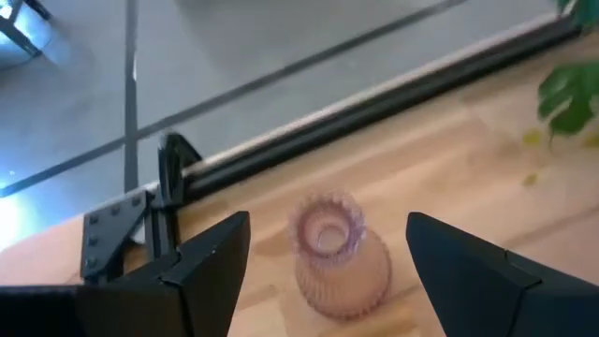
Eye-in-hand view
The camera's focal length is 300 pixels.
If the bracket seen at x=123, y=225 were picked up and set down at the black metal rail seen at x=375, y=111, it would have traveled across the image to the right.
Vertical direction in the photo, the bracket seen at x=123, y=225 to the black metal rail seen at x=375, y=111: up.
